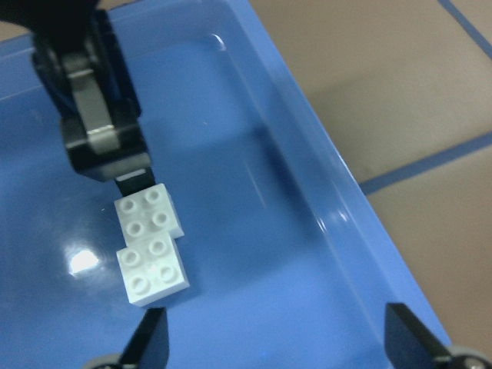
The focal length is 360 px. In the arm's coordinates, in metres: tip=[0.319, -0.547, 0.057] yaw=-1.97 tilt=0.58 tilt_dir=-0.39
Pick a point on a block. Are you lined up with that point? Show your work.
Block: at (151, 265)
Spot straight below the gripper: (269, 325)
Gap right in the picture ~ -0.067 m
Gap up in the picture ~ 0.031 m
Picture right, in the arm's axes = (cos(yaw), sin(yaw)) = (cos(-1.97), sin(-1.97)) = (-0.389, -0.921)
Picture up, in the arm's axes = (-sin(yaw), cos(yaw)) = (0.921, -0.389)
Move = gap right * picture right + gap up * picture up = -0.067 * (-0.389, -0.921) + 0.031 * (0.921, -0.389) = (0.055, 0.050) m
Target = tip + move = (0.319, -0.547) + (0.055, 0.050) = (0.374, -0.497) m
Length of the move = sqrt(0.055**2 + 0.050**2) = 0.074 m
Lined up (within 0.02 m)? 0.074 >= 0.02, so no
